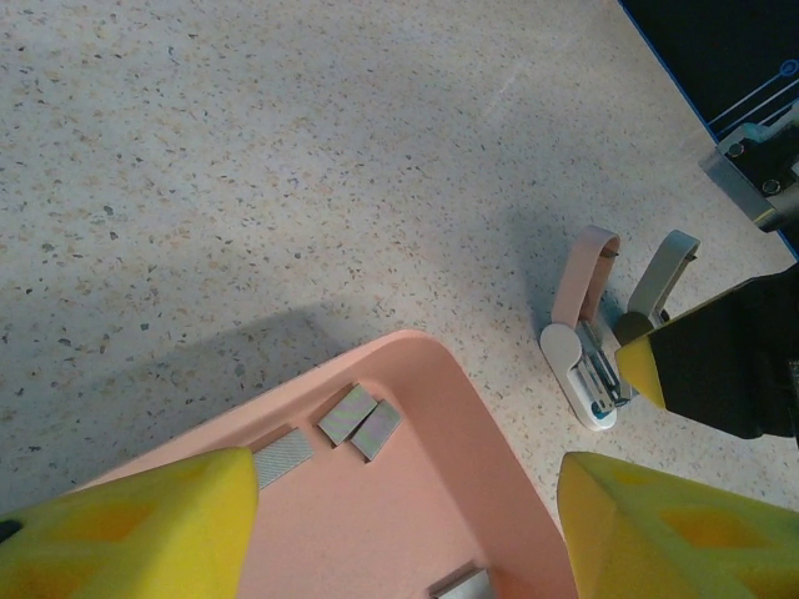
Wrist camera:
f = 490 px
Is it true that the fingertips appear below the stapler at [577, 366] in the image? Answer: yes
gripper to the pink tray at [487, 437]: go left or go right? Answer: right
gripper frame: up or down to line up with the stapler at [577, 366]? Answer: down
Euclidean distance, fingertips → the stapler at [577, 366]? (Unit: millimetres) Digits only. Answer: 206
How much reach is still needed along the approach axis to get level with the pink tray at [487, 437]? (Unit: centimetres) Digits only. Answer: 8.0
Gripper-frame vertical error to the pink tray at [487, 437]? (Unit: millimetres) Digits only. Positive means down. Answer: 64
